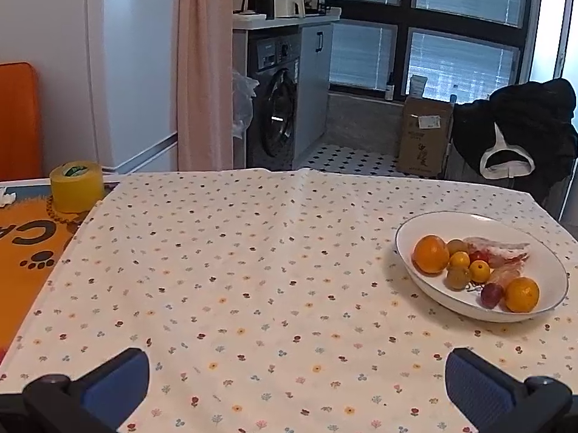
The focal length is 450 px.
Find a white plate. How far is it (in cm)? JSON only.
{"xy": [541, 265], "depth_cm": 49.0}
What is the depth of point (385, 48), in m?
2.79
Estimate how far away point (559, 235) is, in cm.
60.9
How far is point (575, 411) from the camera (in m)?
0.08
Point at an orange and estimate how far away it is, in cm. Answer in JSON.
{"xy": [430, 254], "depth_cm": 48.1}
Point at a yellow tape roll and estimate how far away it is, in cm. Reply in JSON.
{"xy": [76, 183], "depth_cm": 57.1}
